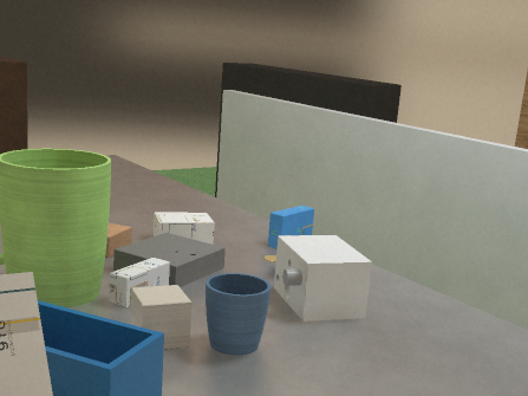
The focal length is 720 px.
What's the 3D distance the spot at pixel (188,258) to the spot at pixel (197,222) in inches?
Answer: 4in
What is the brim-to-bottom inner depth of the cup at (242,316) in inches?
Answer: 2in
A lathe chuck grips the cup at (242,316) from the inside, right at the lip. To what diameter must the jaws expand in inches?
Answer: 2in
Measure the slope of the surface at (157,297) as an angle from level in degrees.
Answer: 0 deg
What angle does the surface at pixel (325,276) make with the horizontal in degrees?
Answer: 90 deg
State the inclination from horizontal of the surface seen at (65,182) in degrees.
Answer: 90 deg
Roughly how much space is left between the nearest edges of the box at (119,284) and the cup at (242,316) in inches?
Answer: 4in
